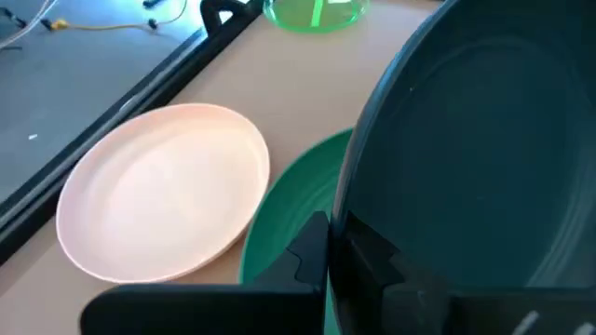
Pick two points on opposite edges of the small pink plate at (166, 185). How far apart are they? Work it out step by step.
True size ≈ 18.5 cm
Edge pixels: (61, 245), (264, 144)
Size in the image = sqrt((264 - 61)^2 + (245 - 144)^2) = 227 px
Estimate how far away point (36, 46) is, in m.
2.15
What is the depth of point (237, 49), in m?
0.41
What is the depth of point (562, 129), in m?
0.14
